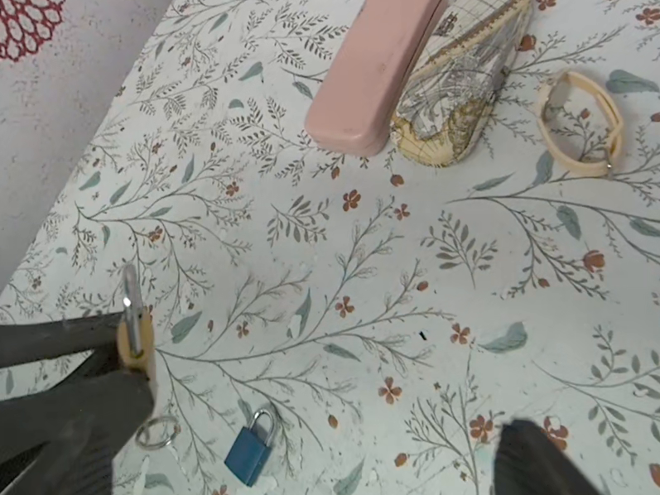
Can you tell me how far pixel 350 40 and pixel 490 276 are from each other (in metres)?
0.226

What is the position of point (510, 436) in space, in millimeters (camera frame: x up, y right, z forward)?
(-27, 29, 98)

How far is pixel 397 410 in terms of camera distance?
0.363 meters

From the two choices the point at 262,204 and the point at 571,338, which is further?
the point at 262,204

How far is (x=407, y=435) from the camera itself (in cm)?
35.6

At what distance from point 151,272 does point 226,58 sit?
23.8cm

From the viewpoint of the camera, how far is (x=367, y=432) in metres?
0.368

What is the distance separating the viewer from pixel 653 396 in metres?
0.305

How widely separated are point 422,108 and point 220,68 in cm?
29.3

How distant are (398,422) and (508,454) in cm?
27.1

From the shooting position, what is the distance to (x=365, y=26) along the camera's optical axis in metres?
0.463

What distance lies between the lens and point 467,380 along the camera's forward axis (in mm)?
350

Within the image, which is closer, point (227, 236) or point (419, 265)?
point (419, 265)

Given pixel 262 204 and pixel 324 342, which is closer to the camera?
pixel 324 342

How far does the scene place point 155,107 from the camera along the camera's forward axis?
62.5 centimetres

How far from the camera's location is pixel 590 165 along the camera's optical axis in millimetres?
341

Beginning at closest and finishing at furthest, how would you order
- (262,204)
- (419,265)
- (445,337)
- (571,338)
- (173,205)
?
1. (571,338)
2. (445,337)
3. (419,265)
4. (262,204)
5. (173,205)

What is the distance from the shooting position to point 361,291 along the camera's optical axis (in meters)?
0.404

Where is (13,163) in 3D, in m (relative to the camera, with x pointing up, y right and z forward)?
(0.100, -0.397, 0.672)

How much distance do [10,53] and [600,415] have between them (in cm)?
69.0

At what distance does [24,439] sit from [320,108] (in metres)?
0.336

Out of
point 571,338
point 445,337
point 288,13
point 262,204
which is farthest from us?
point 288,13

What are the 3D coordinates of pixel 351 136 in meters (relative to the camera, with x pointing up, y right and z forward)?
(0.082, 0.016, 0.424)
